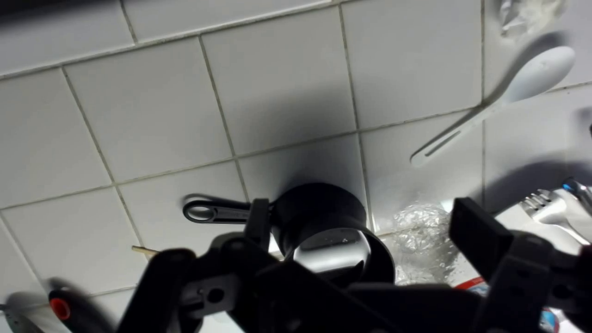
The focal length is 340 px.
Distance of the spot at x=527, y=249 from camera < 0.23 meters? -> Yes
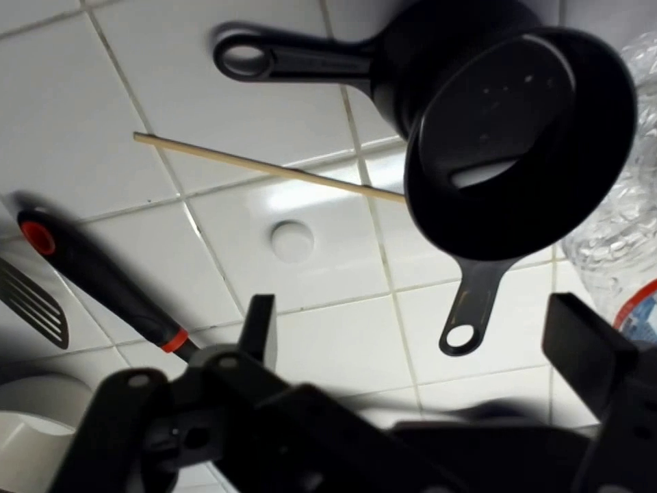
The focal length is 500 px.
Distance of the spot at x=538, y=355 from camera < 0.76 meters? -> Yes
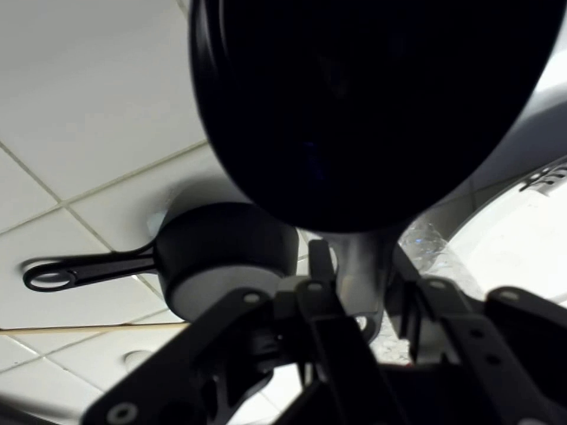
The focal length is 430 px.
Distance of the spot at x=156, y=209 from camera < 0.4 meters? -> Yes
